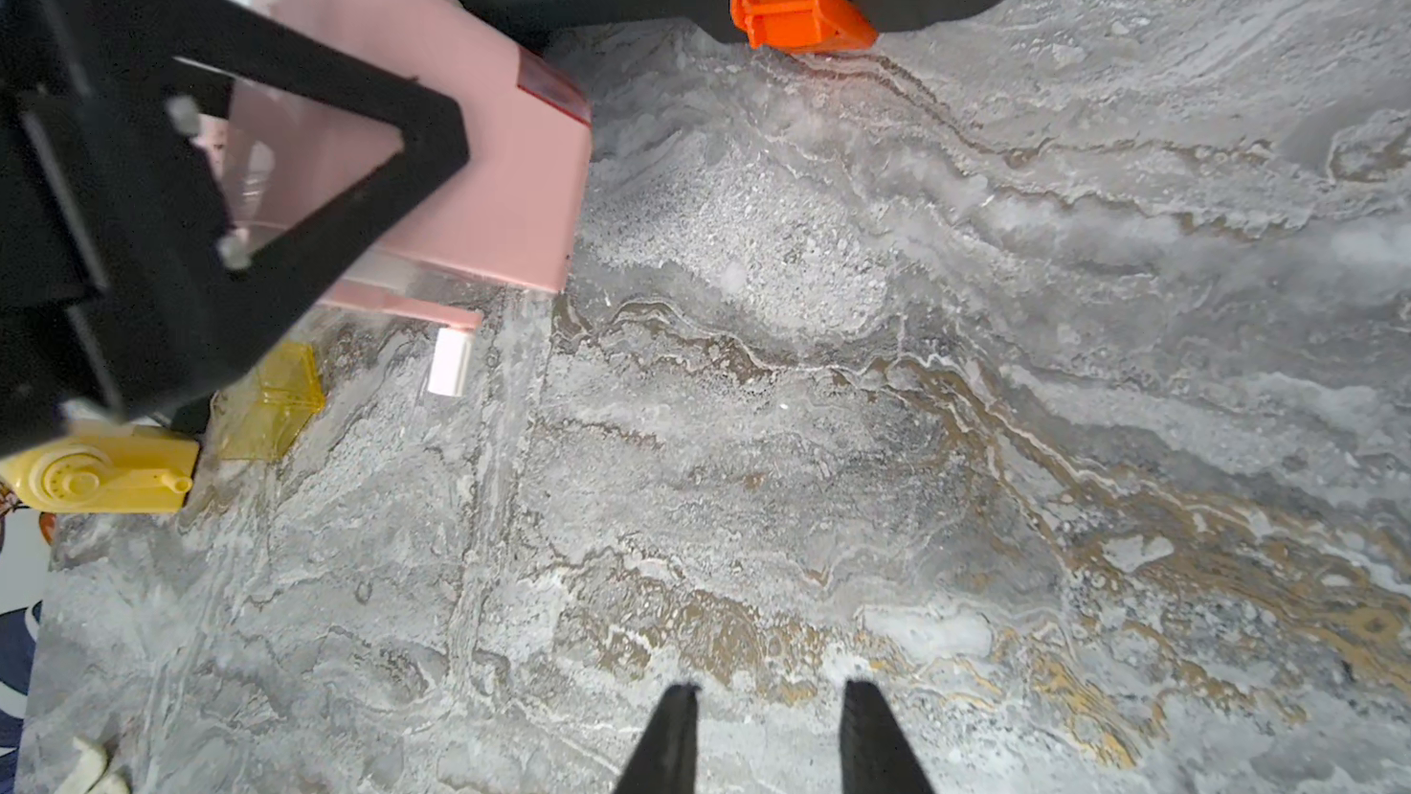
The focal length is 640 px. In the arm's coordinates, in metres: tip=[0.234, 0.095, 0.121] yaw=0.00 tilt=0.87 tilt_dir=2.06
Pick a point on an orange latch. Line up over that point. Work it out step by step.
Orange latch: at (794, 13)
Where the gripper would land: (963, 637)
Gap right in the picture ≈ -0.032 m
Gap up in the picture ≈ 0.186 m
Picture right, in the arm's axes = (cos(yaw), sin(yaw)) = (cos(0.00), sin(0.00)) = (1.000, 0.000)
Picture up, in the arm's axes = (-sin(yaw), cos(yaw)) = (0.000, 1.000)
Move = gap right * picture right + gap up * picture up = -0.032 * (1.000, 0.000) + 0.186 * (0.000, 1.000) = (-0.032, 0.186) m
Goal = tip + move = (0.234, 0.095) + (-0.032, 0.186) = (0.202, 0.281) m
Length of the move = sqrt((-0.032)^2 + 0.186^2) = 0.189 m
Lined up already (within 0.02 m)? 0.189 >= 0.02, so no
